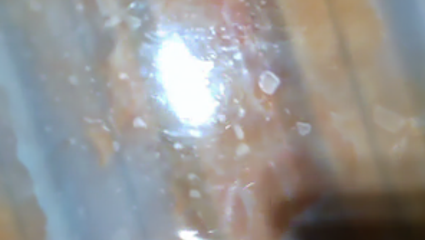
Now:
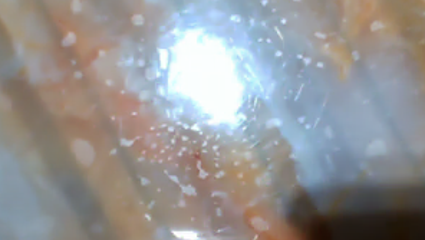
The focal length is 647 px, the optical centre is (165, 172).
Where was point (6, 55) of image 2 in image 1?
out of view
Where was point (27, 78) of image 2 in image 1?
out of view
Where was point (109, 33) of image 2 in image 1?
out of view
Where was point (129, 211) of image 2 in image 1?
out of view
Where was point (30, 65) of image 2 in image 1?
out of view
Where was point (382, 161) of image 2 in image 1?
out of view
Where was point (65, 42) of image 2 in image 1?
out of view
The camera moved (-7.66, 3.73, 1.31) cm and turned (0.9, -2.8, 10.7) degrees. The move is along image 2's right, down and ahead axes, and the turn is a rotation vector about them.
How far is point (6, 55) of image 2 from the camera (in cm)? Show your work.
In image 1: out of view, so can't triangulate
Estimated depth ≈ 25.1 cm
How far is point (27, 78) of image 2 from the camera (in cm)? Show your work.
In image 1: out of view, so can't triangulate
Estimated depth ≈ 25.0 cm
